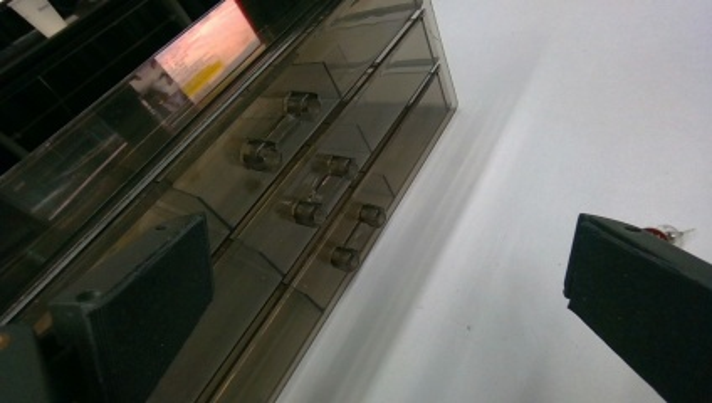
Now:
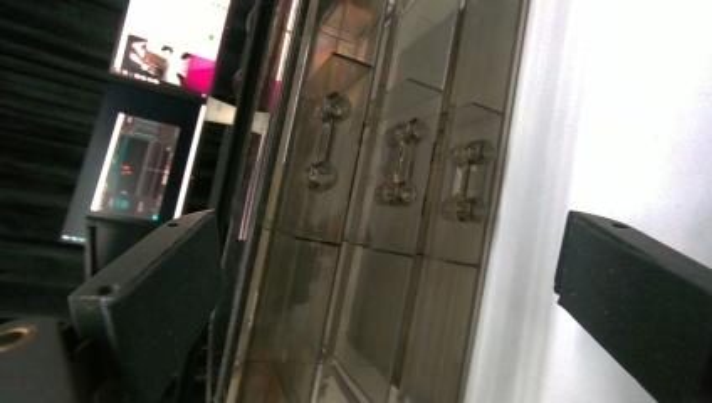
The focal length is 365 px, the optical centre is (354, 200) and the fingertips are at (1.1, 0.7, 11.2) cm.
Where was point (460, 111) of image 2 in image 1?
[371, 177]
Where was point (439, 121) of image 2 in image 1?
[357, 175]
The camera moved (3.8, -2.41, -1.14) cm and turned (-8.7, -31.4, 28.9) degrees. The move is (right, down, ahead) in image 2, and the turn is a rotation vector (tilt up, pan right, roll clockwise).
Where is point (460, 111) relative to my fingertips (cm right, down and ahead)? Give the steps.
In image 1: (371, 177)
Lens distortion: small
With the camera's turn undone = (371, 177) rotated by (8.7, 31.4, -28.9) degrees = (560, 47)
Shift in x = 560 - 460 = 100 px
Pixels from centre = 560 - 354 = 206 px
Depth = (focal length * move right - pixels from centre * move ahead) / shift = (365 * 3.8 - 206 * (-1.14)) / 100 = (1387 - (-234.84)) / 100 = 1621.84 / 100 = 16.2 cm
Right of the camera = (x - centre x) * depth / focal length = (460 - 354) * 16.2 / 365 = 4.7 cm
Down from the camera = (y - centre y) * depth / focal length = (111 - 200) * 16.2 / 365 = -4.0 cm
From the fingertips = (right, down, depth) - fingertips = (4.7, -4.0, 16.2) - (1.1, 0.7, 11.2) = (3.6, -4.7, 5.0) cm
Would the fingertips close on that exact spot? no
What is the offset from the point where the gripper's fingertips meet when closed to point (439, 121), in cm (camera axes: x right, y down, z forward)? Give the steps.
In image 1: (357, 175)
Lens distortion: small
With the camera's turn undone = (357, 175) rotated by (8.7, 31.4, -28.9) degrees = (542, 56)
Shift in x = 542 - 439 = 103 px
Pixels from centre = 542 - 354 = 188 px
Depth = (focal length * move right - pixels from centre * move ahead) / shift = (365 * 3.8 - 188 * (-1.14)) / 103 = (1387 - (-214.32)) / 103 = 1601.32 / 103 = 15.5 cm
Right of the camera = (x - centre x) * depth / focal length = (439 - 354) * 15.5 / 365 = 3.6 cm
Down from the camera = (y - centre y) * depth / focal length = (121 - 200) * 15.5 / 365 = -3.4 cm
From the fingertips = (right, down, depth) - fingertips = (3.6, -3.4, 15.5) - (1.1, 0.7, 11.2) = (2.5, -4.1, 4.3) cm
Would the fingertips close on that exact spot? no
